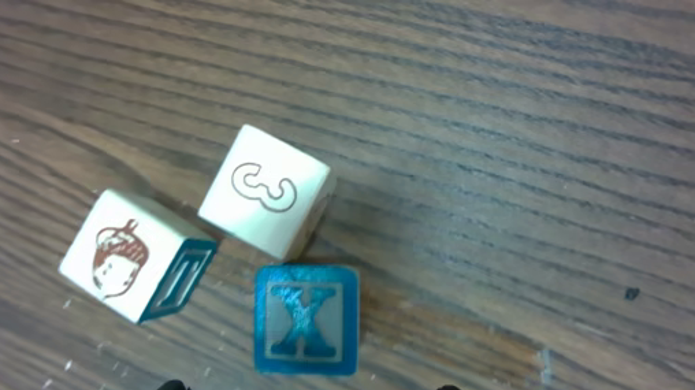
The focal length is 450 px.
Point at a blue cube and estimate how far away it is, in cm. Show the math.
Pixel: (305, 334)
Endpoints: (307, 266), (307, 372)
Size in pixels = 372 − 266 = 106 px
Real size ≈ 3.0 cm
Depth = focal length × real size ÷ size in pixels = 450 × 3.0 ÷ 106 = 12.7 cm
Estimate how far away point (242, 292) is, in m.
0.159
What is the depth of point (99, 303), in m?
0.164
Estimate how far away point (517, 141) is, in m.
0.151
